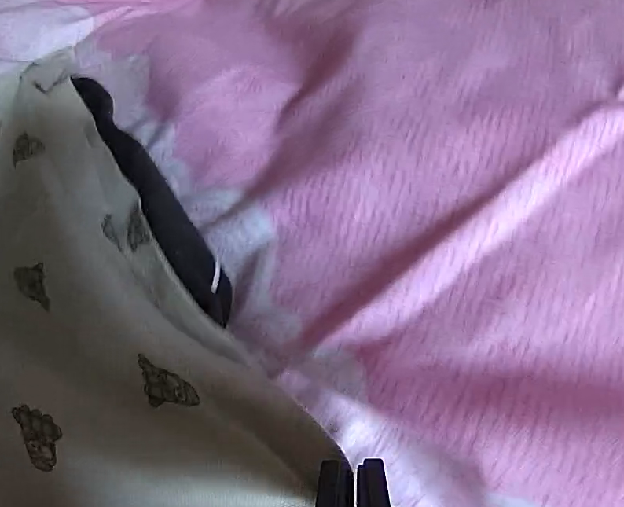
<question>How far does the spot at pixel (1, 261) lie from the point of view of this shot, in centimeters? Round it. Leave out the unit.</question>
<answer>16</answer>
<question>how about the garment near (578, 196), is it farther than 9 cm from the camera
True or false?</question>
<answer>True.</answer>
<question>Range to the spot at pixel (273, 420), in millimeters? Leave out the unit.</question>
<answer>124</answer>
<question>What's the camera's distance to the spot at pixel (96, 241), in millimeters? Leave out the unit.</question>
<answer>158</answer>
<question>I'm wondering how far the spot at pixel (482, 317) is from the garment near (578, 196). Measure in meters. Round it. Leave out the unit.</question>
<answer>0.05</answer>
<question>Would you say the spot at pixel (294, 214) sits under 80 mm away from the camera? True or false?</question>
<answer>False.</answer>
